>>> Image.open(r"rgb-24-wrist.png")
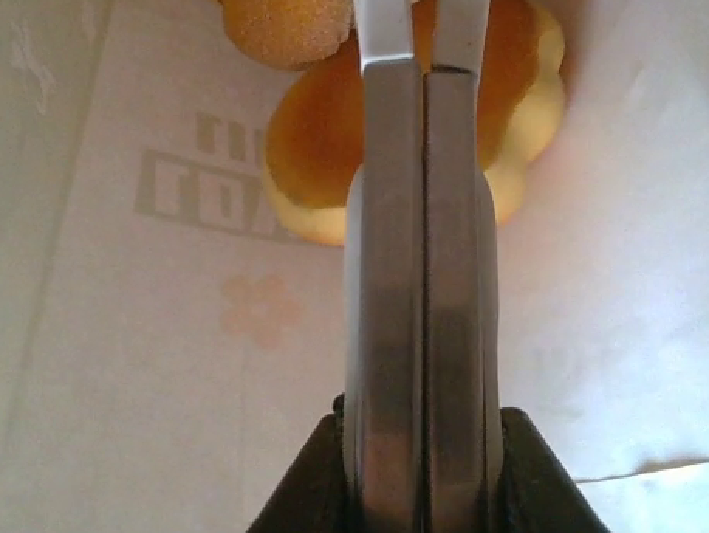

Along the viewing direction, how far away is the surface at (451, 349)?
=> Approximately 3.1 in
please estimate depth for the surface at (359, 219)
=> Approximately 3.3 in
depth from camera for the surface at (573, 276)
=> Approximately 8.8 in
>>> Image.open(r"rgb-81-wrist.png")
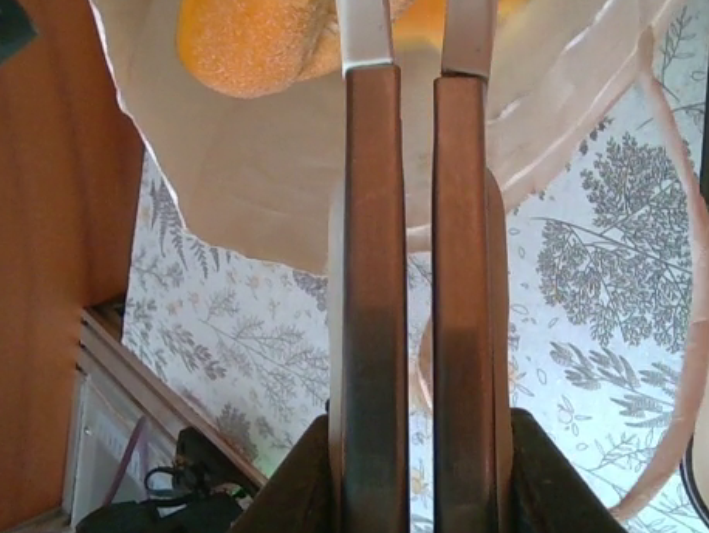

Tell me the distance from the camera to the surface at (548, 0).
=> Approximately 7.8 in
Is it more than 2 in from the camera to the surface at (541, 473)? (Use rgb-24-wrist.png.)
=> Yes
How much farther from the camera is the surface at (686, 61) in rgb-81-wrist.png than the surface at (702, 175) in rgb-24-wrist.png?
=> 3.4 in
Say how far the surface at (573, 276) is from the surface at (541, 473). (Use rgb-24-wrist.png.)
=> Approximately 6.6 in
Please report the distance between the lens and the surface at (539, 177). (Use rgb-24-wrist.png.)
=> Approximately 8.8 in
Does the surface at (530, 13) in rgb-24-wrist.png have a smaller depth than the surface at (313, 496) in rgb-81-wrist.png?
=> No
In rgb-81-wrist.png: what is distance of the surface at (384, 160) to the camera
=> Approximately 3.1 in
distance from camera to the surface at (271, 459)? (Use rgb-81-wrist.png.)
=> Approximately 19.9 in
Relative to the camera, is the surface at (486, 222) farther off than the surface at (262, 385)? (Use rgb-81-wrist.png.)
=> No
